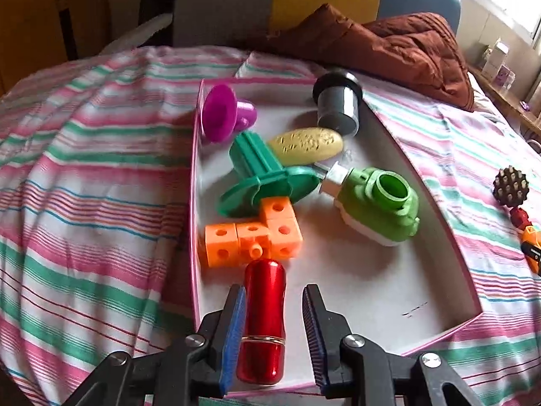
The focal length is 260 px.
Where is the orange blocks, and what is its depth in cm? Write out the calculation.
Position in the image: (252, 238)
Edge pixels: (204, 239), (298, 226)
Size in the image = √((298 − 204)² + (239 − 226)²) = 95 px
Physical size ≈ 5.9 cm
Depth = focal length × physical size ÷ size in the image = 260 × 5.9 ÷ 95 = 16.1 cm
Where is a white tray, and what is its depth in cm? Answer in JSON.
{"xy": [385, 299], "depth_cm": 16.4}
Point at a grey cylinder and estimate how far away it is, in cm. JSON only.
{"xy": [339, 105], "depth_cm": 22.9}
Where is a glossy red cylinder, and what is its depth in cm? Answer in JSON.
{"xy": [263, 320], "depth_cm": 12.5}
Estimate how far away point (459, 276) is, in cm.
15.6
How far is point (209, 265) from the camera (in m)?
0.152
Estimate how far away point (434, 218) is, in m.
0.184
